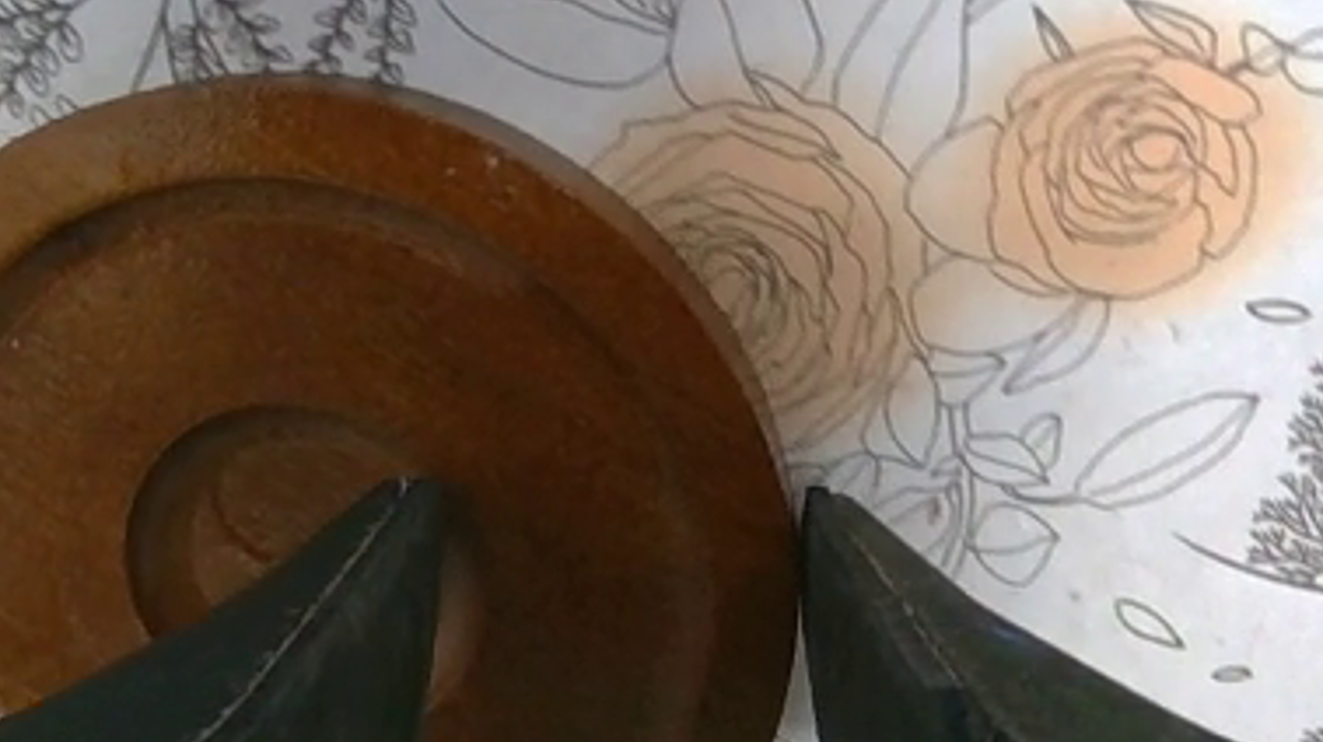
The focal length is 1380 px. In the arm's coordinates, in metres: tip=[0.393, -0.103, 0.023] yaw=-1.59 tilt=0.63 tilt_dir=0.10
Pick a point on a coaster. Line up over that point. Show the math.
Coaster: at (211, 309)
Where the gripper would land: (618, 521)
Gap right in the image ≈ -0.041 m
Gap up in the image ≈ 0.024 m
Image right, in the arm's axes = (cos(yaw), sin(yaw)) = (cos(-1.59), sin(-1.59)) = (-0.019, -1.000)
Image up, in the arm's axes = (-sin(yaw), cos(yaw)) = (1.000, -0.019)
Move = gap right × image right + gap up × image up = -0.041 × (-0.019, -1.000) + 0.024 × (1.000, -0.019) = (0.025, 0.041) m
Target = tip + move = (0.393, -0.103) + (0.025, 0.041) = (0.418, -0.062) m
Length of the move = √(0.025² + 0.041²) = 0.048 m
Already lined up (within 0.02 m)? 0.048 ≥ 0.02, so no
